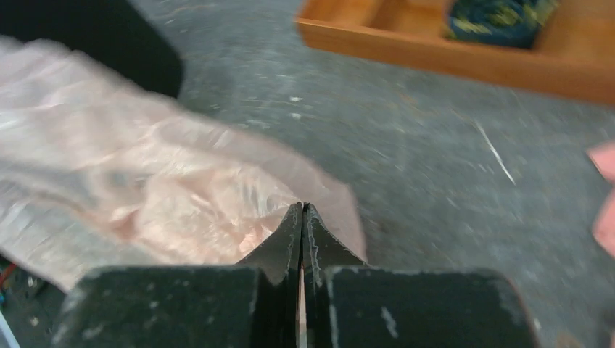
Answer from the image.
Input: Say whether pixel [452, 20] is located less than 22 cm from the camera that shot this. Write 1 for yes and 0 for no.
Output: 0
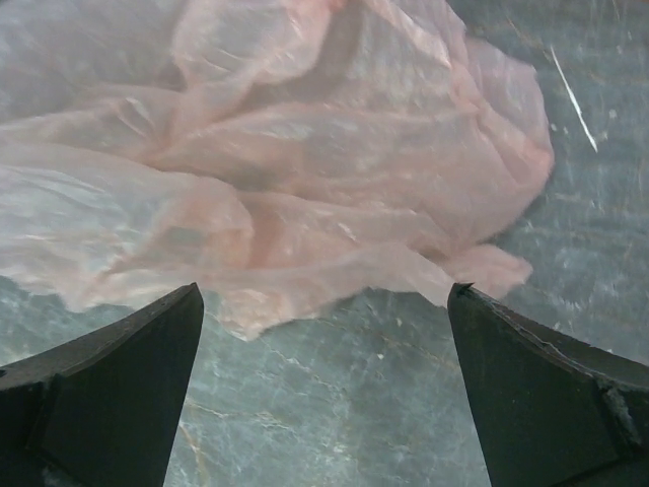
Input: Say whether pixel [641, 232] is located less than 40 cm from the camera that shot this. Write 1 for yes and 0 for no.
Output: 1
